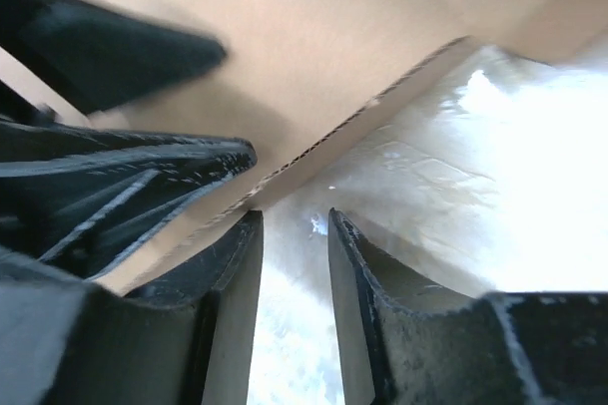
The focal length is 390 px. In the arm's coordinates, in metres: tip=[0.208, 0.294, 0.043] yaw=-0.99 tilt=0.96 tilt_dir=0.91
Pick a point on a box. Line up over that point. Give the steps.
Box: at (338, 21)
Where the gripper would land: (319, 212)
Offset right in the image ≈ 0.011 m
Offset up in the image ≈ 0.081 m
Image right, in the arm's axes = (cos(yaw), sin(yaw)) = (cos(-0.99), sin(-0.99)) = (0.549, -0.836)
Image up, in the arm's axes = (-sin(yaw), cos(yaw)) = (0.836, 0.549)
Move = offset right × image right + offset up × image up = 0.011 × (0.549, -0.836) + 0.081 × (0.836, 0.549) = (0.074, 0.035) m
Goal = tip + move = (0.208, 0.294) + (0.074, 0.035) = (0.282, 0.329) m
Distance to move = √(0.074² + 0.035²) = 0.082 m
Lined up before moving (within 0.02 m)? 0.082 ≥ 0.02, so no
